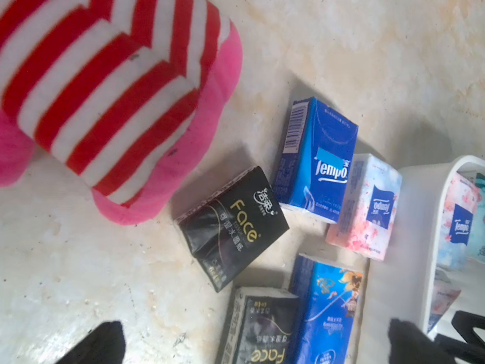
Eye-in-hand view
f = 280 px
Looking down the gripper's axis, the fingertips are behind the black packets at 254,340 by 5.5 cm.
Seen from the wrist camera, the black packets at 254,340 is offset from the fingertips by 0.4 cm left.
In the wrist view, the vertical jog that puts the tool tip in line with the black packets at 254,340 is 8.2 cm down.
